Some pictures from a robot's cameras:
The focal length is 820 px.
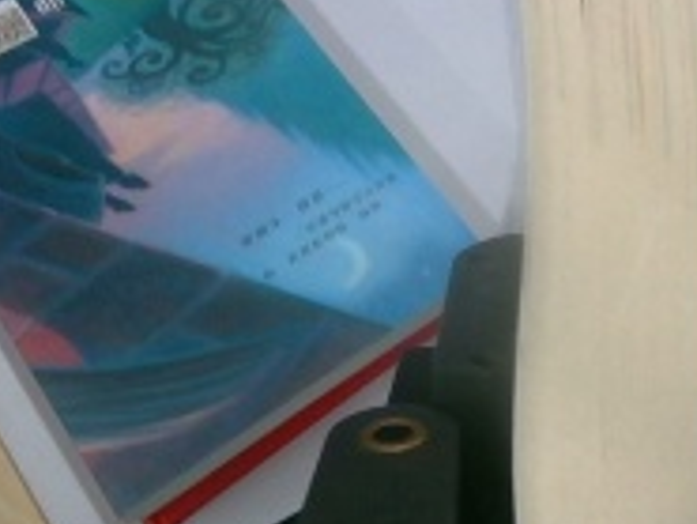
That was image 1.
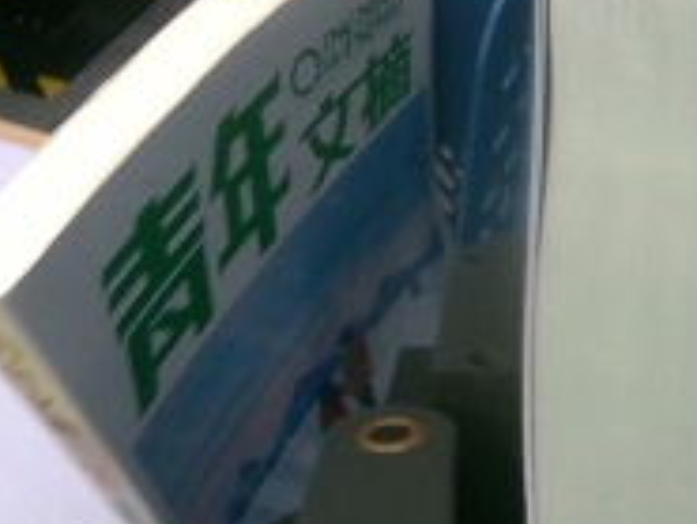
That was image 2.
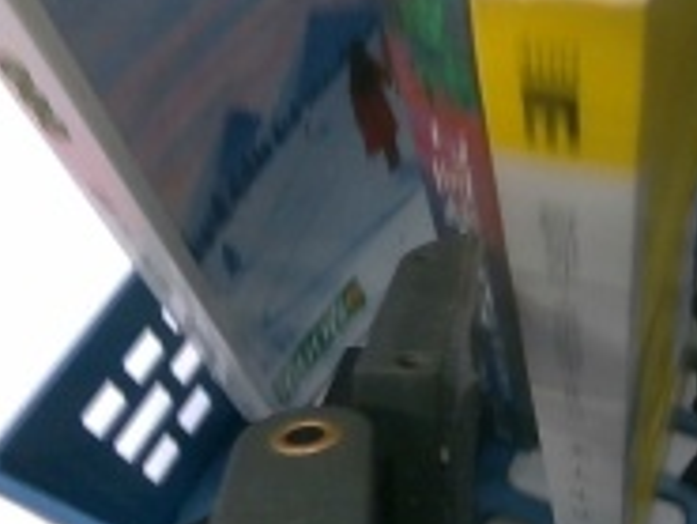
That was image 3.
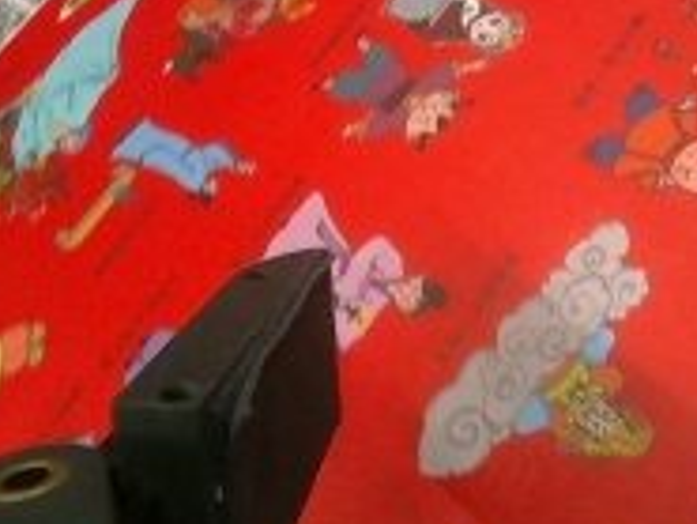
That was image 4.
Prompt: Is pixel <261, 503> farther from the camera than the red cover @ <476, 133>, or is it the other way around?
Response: It's the red cover @ <476, 133>.

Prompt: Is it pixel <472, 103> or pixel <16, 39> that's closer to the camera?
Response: Looks like pixel <472, 103>.

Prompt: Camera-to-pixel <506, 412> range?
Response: I'd say 100 millimeters.

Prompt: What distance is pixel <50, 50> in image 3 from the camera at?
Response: Close to 161 millimeters.

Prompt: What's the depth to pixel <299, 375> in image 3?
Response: Pixel <299, 375> in image 3 sits about 278 millimeters away.

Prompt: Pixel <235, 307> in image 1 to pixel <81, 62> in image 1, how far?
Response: That's roughly 136 millimeters.

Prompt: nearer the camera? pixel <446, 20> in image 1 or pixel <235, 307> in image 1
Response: That would be pixel <235, 307> in image 1.

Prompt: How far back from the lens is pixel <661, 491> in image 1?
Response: It's about 71 millimeters away.

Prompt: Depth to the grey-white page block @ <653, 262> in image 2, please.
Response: I'd estimate 73 millimeters.

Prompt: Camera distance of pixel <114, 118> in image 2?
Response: It's roughly 205 millimeters from the lens.

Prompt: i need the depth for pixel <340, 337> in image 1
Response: 327 millimeters.

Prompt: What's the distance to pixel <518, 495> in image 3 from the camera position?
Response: Approximately 258 millimeters.

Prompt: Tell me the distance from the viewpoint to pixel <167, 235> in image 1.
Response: 350 millimeters from the camera.

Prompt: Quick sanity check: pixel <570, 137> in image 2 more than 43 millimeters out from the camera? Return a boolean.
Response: True

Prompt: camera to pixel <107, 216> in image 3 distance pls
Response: It's about 202 millimeters away.

